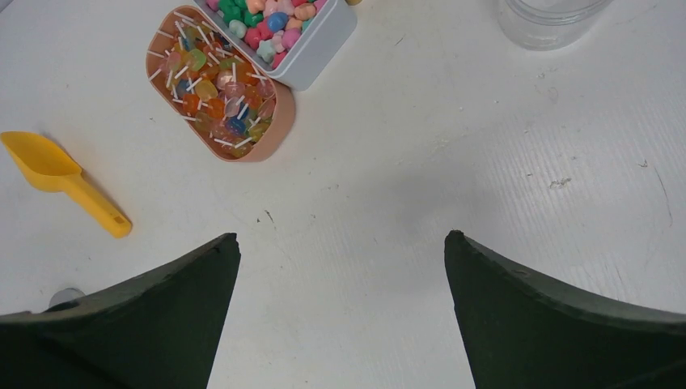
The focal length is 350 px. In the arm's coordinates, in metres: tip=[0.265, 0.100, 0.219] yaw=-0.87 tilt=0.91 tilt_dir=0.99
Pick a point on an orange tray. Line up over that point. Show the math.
Orange tray: pixel (265, 146)
Going straight down, the gripper lands at: (417, 210)
Gap right in the image ≈ -0.150 m
Gap up in the image ≈ 0.067 m
Image right, in the arm's axes = (cos(yaw), sin(yaw)) = (cos(-0.87), sin(-0.87)) = (0.645, -0.764)
Image up, in the arm's axes = (-sin(yaw), cos(yaw)) = (0.764, 0.645)
Move = gap right · image right + gap up · image up = -0.150 · (0.645, -0.764) + 0.067 · (0.764, 0.645) = (-0.046, 0.158) m
Goal = tip + move = (0.265, 0.100) + (-0.046, 0.158) = (0.219, 0.258) m
Distance to move = √((-0.046)² + 0.158²) = 0.165 m
Lined up before the move (within 0.02 m)? 0.165 ≥ 0.02, so no
